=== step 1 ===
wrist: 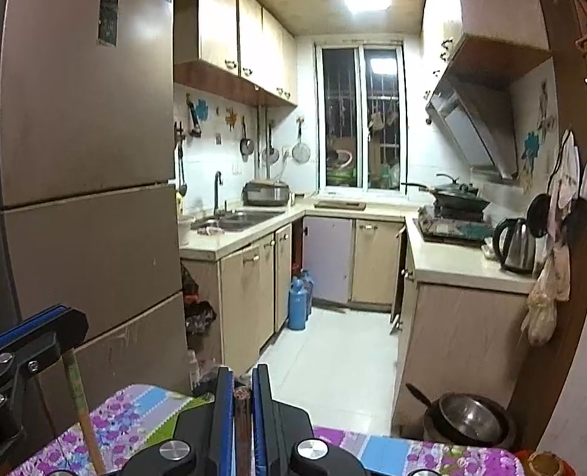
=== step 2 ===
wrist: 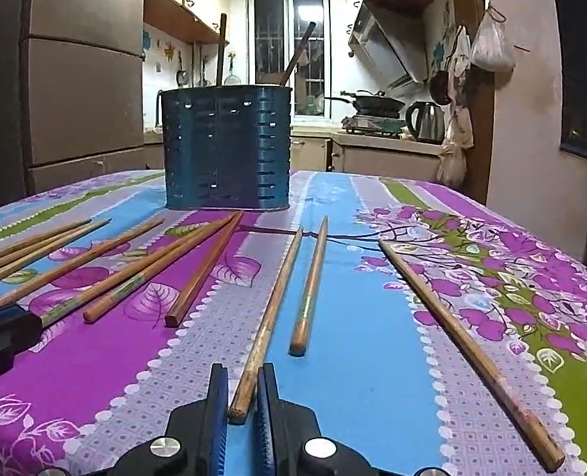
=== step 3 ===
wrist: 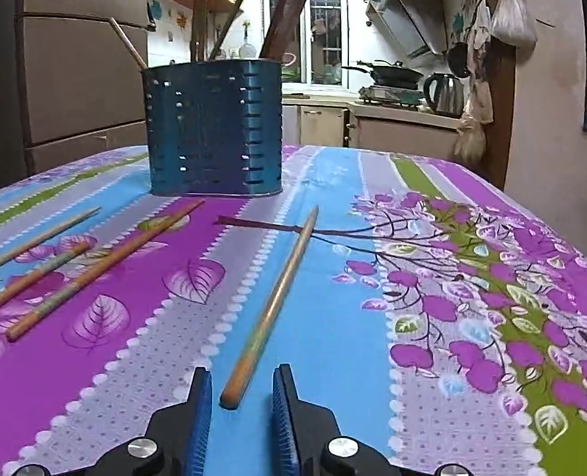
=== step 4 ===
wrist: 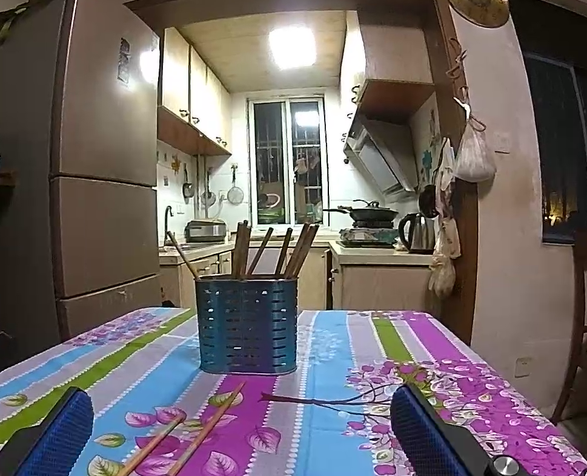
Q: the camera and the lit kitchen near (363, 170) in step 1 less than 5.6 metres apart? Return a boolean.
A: true
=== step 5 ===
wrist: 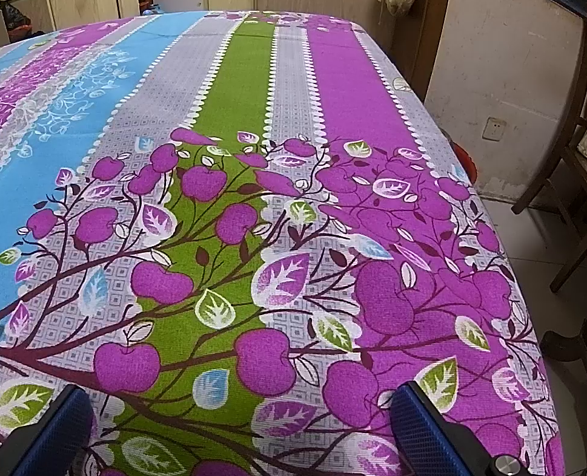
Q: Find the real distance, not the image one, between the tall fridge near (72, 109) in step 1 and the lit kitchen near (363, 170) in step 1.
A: 2.83 metres
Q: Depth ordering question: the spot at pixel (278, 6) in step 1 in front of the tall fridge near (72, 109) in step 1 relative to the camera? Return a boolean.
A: false
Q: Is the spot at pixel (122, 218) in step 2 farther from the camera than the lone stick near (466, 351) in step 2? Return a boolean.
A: true
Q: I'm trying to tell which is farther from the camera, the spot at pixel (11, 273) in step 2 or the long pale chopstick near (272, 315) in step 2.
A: the spot at pixel (11, 273) in step 2
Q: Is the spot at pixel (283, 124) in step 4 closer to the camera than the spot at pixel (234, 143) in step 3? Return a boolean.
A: false
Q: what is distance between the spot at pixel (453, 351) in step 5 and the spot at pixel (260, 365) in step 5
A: 0.07 metres
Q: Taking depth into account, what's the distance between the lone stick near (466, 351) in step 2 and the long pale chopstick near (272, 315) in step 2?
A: 0.09 metres
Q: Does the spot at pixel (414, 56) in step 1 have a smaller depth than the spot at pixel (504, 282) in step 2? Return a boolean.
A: false
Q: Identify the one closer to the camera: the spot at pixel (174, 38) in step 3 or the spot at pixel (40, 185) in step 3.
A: the spot at pixel (40, 185) in step 3
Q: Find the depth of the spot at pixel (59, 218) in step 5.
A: 0.15 metres
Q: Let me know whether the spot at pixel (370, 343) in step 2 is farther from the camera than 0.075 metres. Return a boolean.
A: true
